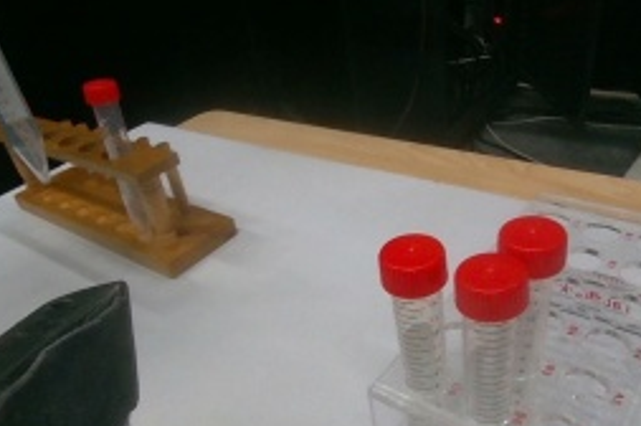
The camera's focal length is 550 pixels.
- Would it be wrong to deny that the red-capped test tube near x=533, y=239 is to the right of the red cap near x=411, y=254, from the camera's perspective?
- Yes.
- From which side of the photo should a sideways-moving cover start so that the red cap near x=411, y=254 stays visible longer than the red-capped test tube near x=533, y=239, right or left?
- Right.
